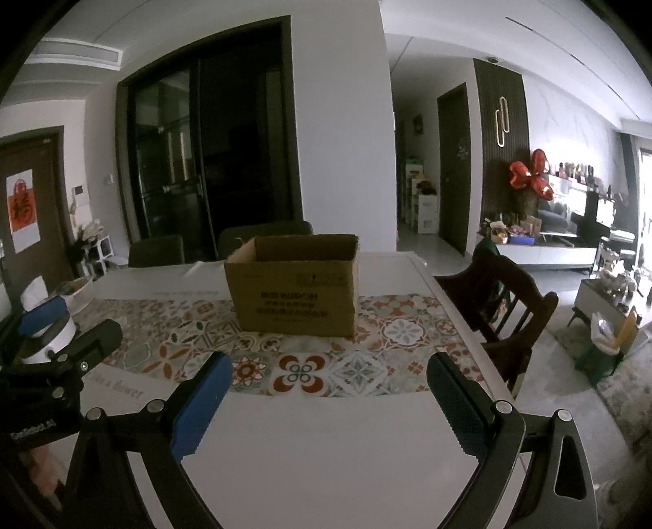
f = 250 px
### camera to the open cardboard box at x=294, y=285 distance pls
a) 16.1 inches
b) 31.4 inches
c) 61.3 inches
a

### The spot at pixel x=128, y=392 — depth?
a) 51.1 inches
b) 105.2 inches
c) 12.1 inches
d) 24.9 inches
c

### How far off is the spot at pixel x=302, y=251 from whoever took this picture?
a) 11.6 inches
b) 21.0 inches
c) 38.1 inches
b

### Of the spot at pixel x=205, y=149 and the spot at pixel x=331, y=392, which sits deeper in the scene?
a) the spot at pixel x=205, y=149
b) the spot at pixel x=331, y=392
a

